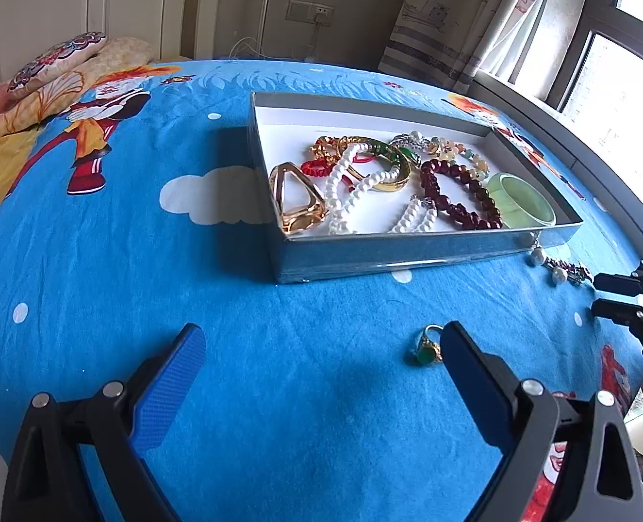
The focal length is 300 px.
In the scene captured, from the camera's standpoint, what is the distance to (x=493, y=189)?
0.733ft

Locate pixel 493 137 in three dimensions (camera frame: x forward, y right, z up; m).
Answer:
(0.303, 0.214, 0.151)

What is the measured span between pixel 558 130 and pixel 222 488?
29.09 inches

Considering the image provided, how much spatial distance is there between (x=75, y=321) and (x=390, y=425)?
15.1 centimetres

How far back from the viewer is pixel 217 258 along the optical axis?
14.7cm

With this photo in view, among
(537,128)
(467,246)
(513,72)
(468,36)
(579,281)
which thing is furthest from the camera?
(513,72)

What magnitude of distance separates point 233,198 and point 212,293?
69 millimetres

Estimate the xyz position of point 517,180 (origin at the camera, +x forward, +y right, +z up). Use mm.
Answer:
(243, 194, 77)

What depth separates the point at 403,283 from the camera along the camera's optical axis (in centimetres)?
16.0

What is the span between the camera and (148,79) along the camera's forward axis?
294 millimetres

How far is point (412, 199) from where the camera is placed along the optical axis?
205 millimetres

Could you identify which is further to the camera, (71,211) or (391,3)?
(391,3)

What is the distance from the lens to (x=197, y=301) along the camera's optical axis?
130 millimetres

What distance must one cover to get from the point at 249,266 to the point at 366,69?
48.95 inches

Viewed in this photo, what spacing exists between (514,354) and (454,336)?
0.080m

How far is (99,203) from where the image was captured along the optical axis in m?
0.152

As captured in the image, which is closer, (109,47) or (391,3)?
(109,47)

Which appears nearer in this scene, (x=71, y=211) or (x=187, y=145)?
(x=71, y=211)

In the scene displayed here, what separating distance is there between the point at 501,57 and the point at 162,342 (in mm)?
992

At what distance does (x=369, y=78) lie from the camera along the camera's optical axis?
422mm

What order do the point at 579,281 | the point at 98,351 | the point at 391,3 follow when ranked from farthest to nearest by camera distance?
the point at 391,3
the point at 579,281
the point at 98,351

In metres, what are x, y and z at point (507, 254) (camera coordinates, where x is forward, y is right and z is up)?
(0.192, 0.139, 0.003)

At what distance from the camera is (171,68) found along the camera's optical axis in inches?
12.93
